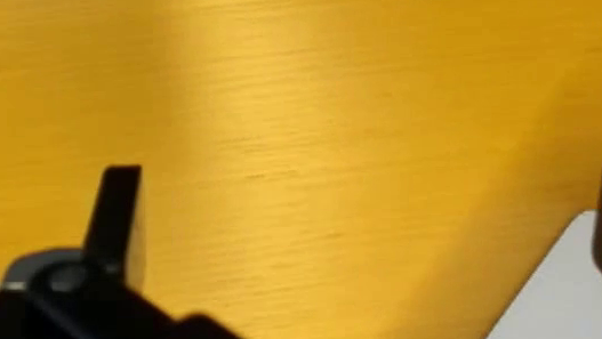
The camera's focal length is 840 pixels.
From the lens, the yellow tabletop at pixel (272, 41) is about 55.4 centimeters away.
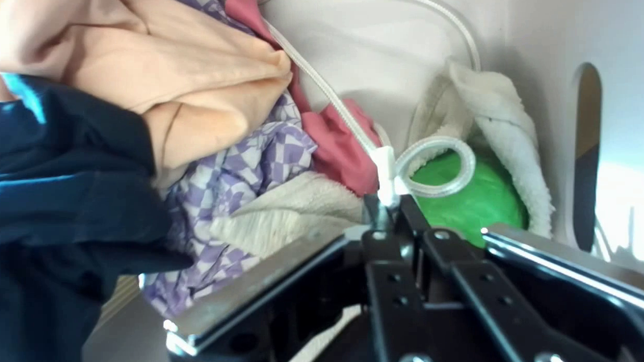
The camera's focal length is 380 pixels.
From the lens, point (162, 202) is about 22.0 centimeters away.
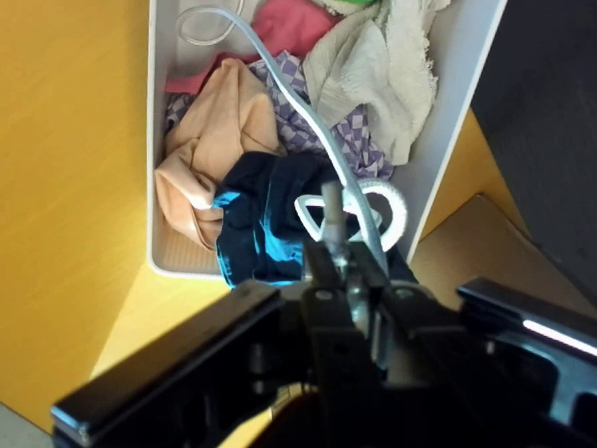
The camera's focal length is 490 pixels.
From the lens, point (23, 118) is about 58.1 centimeters away.
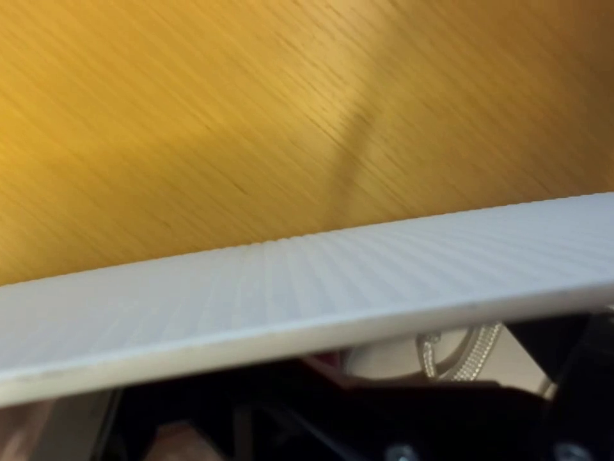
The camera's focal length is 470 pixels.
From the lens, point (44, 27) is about 21.8 centimeters away.
